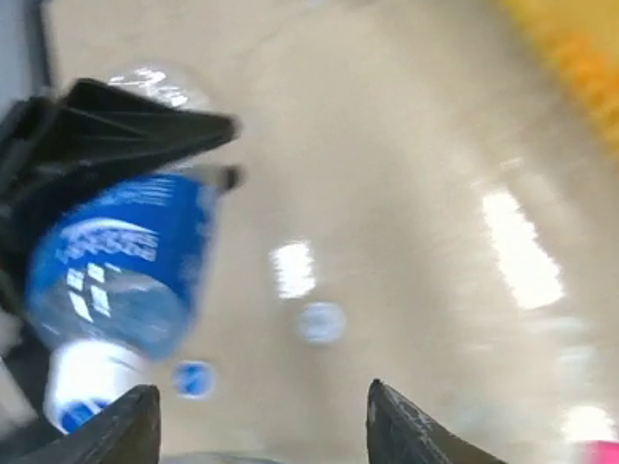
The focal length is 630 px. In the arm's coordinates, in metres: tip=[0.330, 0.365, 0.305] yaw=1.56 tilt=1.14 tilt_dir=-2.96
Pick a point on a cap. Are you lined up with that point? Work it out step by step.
Cap: pixel (91, 372)
Going straight down, the gripper lands at: (437, 439)
Gap right in the picture: about -0.078 m
Gap up in the picture: about 0.015 m
Picture right, in the arm's axes = (cos(yaw), sin(yaw)) = (cos(1.56), sin(1.56)) = (0.011, 1.000)
Picture up, in the arm's axes = (-sin(yaw), cos(yaw)) = (-1.000, 0.011)
Move = gap right * picture right + gap up * picture up = -0.078 * (0.011, 1.000) + 0.015 * (-1.000, 0.011) = (-0.016, -0.078) m
New position = tip + move = (0.330, 0.365) + (-0.016, -0.078) = (0.314, 0.287) m
Length of the move = sqrt((-0.016)^2 + (-0.078)^2) = 0.080 m
Lined up (within 0.02 m)? 0.080 >= 0.02, so no
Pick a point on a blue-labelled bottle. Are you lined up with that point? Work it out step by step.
Blue-labelled bottle: pixel (117, 271)
Going straight down, the gripper lands at: (437, 439)
Gap right in the picture: about -0.079 m
Gap up in the picture: about 0.054 m
Picture right, in the arm's axes = (cos(yaw), sin(yaw)) = (cos(1.56), sin(1.56)) = (0.011, 1.000)
Picture up, in the arm's axes = (-sin(yaw), cos(yaw)) = (-1.000, 0.011)
Move = gap right * picture right + gap up * picture up = -0.079 * (0.011, 1.000) + 0.054 * (-1.000, 0.011) = (-0.055, -0.078) m
New position = tip + move = (0.330, 0.365) + (-0.055, -0.078) = (0.275, 0.287) m
Length of the move = sqrt((-0.055)^2 + (-0.078)^2) = 0.095 m
Lined up (within 0.02 m)? 0.095 >= 0.02, so no
